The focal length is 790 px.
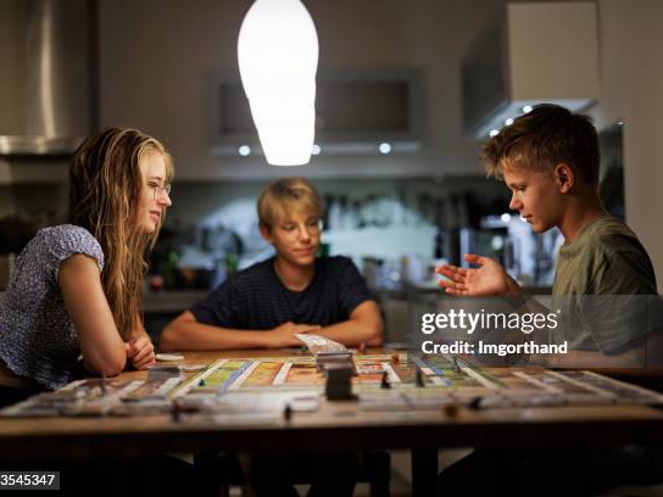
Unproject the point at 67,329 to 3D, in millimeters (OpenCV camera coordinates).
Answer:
(-530, 163, 1588)

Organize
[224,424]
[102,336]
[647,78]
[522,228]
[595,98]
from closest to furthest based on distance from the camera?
1. [224,424]
2. [102,336]
3. [647,78]
4. [595,98]
5. [522,228]

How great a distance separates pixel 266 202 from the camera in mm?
2340

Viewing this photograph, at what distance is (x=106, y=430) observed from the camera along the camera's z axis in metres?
0.97

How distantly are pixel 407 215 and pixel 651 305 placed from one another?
124 inches

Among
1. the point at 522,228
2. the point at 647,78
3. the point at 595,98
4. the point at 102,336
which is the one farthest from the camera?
the point at 522,228

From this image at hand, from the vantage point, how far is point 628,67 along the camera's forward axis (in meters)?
2.67

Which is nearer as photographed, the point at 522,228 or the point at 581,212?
the point at 581,212

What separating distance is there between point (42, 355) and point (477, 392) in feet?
2.95

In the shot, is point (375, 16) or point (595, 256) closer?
point (595, 256)

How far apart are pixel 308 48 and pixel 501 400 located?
2.73 ft

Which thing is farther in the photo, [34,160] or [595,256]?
[34,160]

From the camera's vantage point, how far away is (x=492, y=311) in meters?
1.53

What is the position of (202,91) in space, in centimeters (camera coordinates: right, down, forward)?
(-70, -85, 430)

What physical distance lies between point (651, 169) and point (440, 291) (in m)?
1.26

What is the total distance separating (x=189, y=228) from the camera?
4.48 metres

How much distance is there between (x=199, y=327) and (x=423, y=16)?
288 centimetres

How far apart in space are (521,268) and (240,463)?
2.30 m

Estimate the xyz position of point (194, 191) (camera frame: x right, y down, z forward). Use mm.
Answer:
(-778, -322, 4481)

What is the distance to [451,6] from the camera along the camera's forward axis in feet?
14.5

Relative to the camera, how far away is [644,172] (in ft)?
7.84

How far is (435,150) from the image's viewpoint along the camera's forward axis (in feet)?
14.3

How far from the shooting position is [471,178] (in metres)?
4.49
